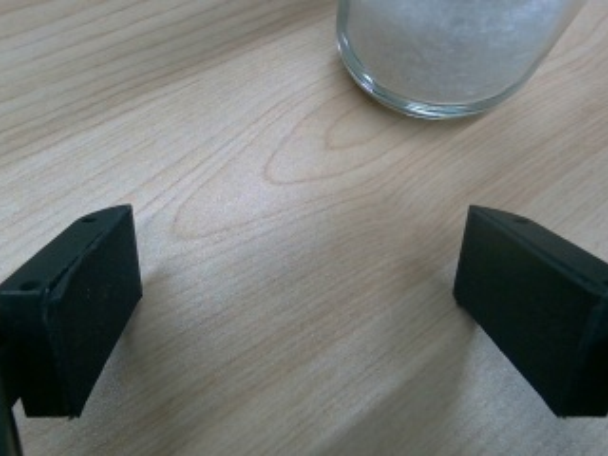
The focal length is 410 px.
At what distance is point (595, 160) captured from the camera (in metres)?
0.173

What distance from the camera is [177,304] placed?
0.132m

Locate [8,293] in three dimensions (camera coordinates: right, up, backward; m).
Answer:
(-0.047, -0.010, -0.061)

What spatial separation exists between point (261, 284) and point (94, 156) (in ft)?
0.267

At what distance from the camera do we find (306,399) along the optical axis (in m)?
0.125

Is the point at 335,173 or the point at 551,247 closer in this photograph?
the point at 551,247

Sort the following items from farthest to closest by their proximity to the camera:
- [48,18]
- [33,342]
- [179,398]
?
[48,18]
[179,398]
[33,342]

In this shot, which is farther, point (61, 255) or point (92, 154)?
point (92, 154)

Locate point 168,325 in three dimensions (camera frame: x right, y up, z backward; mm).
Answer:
(-44, -31, -129)

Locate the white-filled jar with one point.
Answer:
(449, 52)

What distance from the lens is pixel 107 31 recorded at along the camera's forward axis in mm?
181

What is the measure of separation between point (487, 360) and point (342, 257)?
55 millimetres

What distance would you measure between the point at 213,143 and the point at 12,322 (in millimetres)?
110

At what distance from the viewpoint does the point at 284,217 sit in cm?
15.0

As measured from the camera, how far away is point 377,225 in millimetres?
153

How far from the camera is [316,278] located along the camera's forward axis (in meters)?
0.142

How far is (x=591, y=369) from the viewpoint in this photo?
0.078 m

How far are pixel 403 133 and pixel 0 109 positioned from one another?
16.4cm
